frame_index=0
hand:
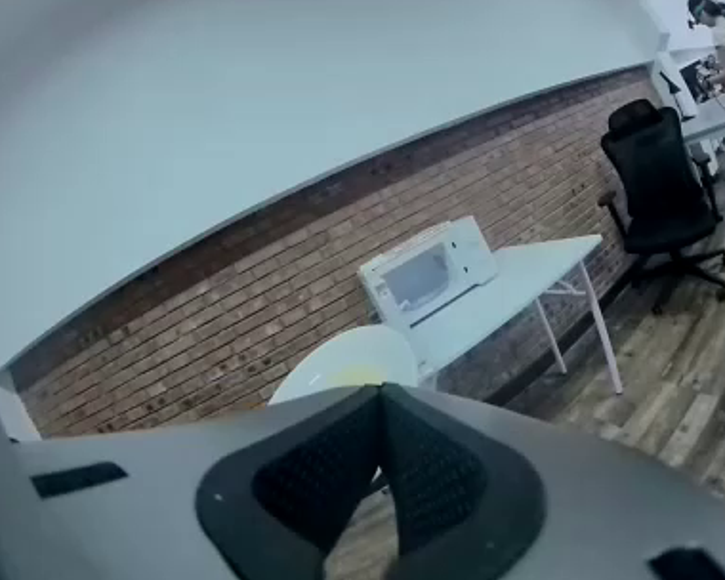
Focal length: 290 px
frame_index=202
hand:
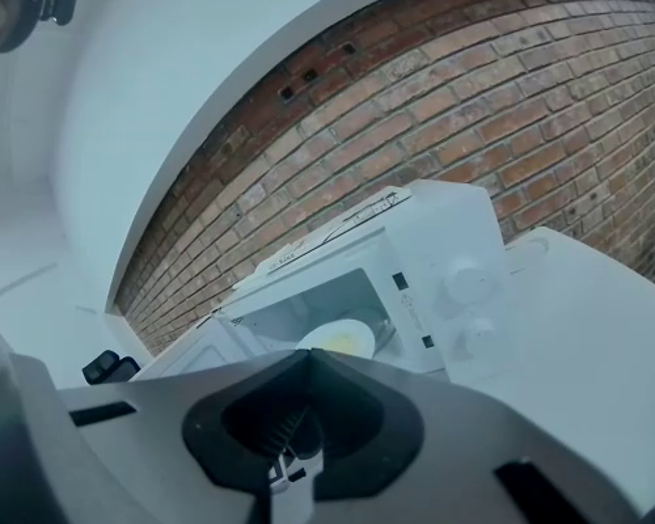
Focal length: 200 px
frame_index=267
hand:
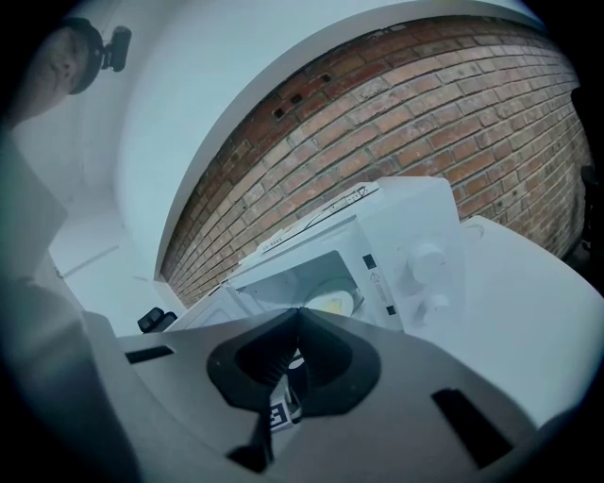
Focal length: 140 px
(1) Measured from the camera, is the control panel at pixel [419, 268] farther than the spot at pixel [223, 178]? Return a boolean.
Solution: False
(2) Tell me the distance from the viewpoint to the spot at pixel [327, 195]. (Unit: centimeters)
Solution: 45.2
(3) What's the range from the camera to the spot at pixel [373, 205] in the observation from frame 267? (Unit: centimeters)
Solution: 14.4
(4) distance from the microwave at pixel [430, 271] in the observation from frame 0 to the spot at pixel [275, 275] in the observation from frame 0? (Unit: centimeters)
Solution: 65.8
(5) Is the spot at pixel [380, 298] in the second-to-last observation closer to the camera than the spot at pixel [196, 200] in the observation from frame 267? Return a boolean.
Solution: True
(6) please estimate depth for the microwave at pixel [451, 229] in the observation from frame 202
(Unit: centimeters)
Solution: 16.0
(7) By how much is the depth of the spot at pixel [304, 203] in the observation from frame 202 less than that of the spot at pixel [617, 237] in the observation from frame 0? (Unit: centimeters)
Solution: 99.2
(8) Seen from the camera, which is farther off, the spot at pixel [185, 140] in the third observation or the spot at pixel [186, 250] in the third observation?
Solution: spot at pixel [186, 250] in the third observation
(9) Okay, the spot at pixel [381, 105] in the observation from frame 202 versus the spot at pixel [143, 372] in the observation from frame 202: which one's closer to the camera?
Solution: spot at pixel [143, 372] in the observation from frame 202
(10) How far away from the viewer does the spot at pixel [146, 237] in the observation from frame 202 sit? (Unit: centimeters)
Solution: 78.6
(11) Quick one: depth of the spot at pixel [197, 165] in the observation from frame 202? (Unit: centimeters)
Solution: 55.6
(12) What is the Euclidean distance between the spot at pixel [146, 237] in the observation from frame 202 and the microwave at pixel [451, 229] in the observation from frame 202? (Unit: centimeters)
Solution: 122.0
